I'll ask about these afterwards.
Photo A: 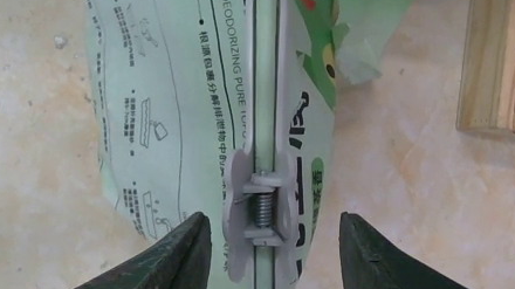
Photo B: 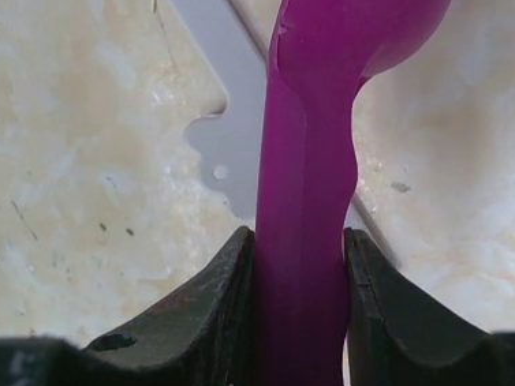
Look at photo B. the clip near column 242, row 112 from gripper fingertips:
0.08m.
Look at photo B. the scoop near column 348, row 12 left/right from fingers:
0.01m right.
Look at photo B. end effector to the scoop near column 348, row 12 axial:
0.04m.
